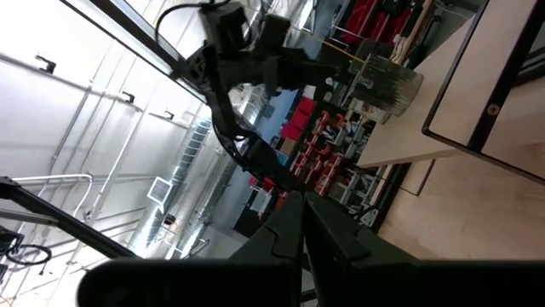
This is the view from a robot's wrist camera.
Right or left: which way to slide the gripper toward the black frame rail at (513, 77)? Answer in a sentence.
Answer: Relative to my fingers, the black frame rail at (513, 77) is on my right.
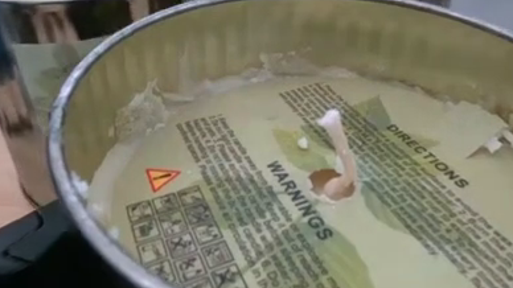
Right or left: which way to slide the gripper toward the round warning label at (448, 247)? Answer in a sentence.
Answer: Relative to my fingers, the round warning label at (448, 247) is on my right.
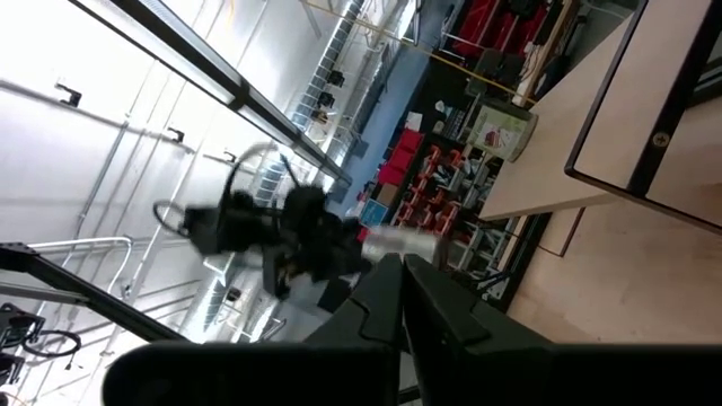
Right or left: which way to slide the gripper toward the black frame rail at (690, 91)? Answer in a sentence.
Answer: Relative to my fingers, the black frame rail at (690, 91) is on my right.
